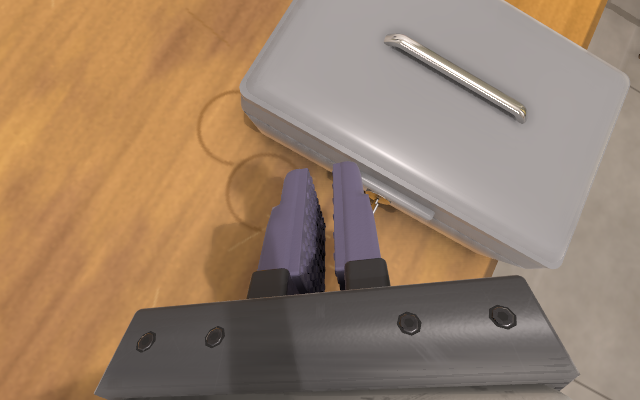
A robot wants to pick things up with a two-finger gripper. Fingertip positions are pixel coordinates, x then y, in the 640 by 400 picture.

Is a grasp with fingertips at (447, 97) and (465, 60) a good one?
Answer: Yes

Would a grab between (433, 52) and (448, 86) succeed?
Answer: No

